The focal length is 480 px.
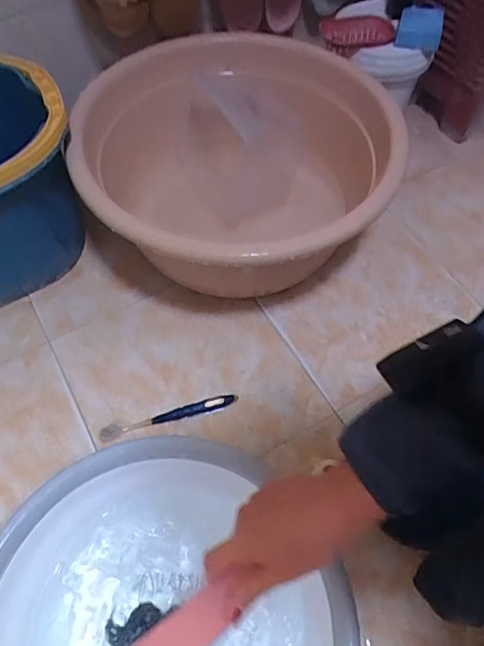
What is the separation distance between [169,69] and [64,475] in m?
0.609

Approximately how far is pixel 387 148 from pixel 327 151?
0.128m

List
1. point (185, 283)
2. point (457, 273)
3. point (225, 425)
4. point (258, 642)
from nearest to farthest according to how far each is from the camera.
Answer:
point (258, 642) → point (225, 425) → point (185, 283) → point (457, 273)

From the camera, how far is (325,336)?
742 mm

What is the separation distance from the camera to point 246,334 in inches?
27.69

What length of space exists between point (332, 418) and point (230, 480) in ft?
0.657

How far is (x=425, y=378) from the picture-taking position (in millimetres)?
342

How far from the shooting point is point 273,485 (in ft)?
1.343

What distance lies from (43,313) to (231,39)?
506mm

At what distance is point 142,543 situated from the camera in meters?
0.534

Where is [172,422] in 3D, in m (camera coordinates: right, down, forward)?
(-0.091, 0.131, 0.639)

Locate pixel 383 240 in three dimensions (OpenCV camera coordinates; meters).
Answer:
(0.219, -0.127, 0.746)

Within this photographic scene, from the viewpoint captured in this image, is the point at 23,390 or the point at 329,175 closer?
the point at 23,390

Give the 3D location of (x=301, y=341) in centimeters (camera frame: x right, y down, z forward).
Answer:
(8.9, 2.7, 72.5)

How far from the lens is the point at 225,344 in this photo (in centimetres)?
69.4

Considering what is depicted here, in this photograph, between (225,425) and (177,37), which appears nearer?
(225,425)

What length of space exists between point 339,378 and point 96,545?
1.230 feet

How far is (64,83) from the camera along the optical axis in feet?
2.394

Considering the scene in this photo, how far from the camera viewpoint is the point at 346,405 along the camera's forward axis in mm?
666

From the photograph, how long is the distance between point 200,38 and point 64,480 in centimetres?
68.3

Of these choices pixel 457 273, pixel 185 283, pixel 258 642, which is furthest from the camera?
pixel 457 273

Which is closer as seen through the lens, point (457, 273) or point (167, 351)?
point (167, 351)

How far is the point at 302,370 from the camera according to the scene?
0.695 metres
